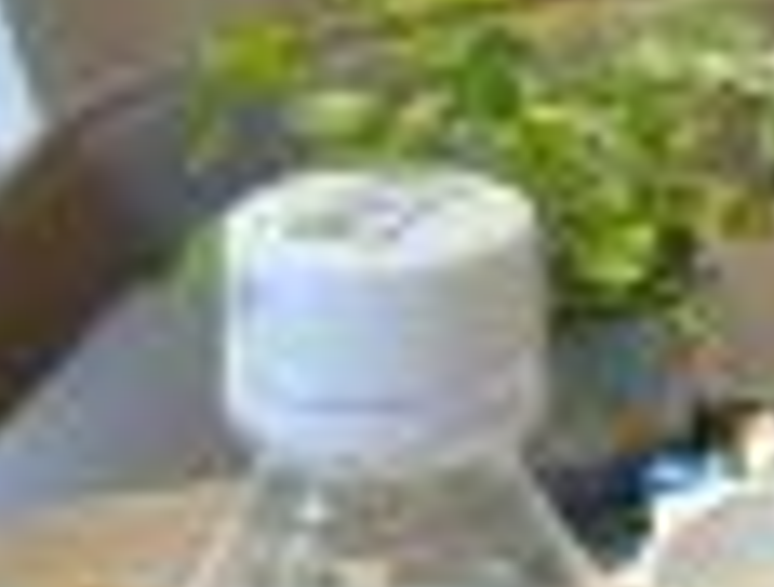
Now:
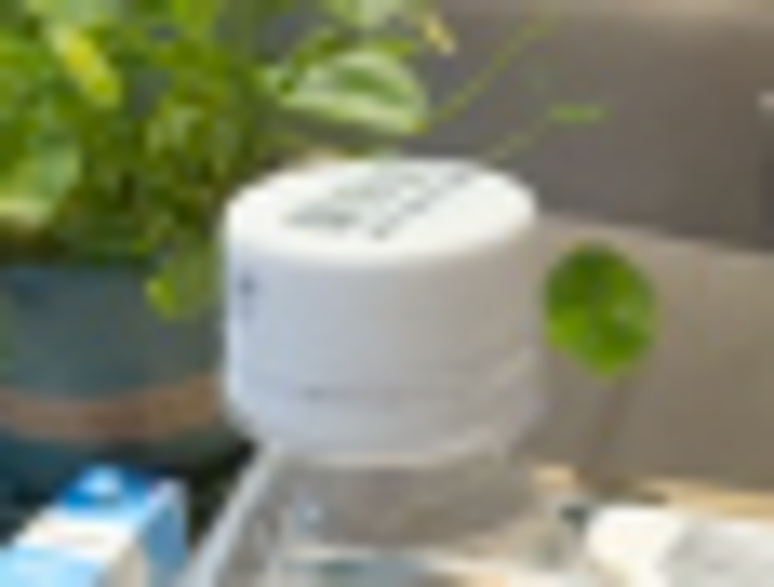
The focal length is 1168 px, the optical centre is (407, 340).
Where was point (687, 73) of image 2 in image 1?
hidden
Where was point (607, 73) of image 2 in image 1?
hidden
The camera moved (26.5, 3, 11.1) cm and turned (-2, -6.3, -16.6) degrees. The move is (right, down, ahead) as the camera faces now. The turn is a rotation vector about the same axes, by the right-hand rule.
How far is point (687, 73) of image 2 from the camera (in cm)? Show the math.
In image 1: hidden, so can't triangulate
Estimated depth ≈ 128.8 cm
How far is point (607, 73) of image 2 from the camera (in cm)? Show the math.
In image 1: hidden, so can't triangulate
Estimated depth ≈ 131.7 cm
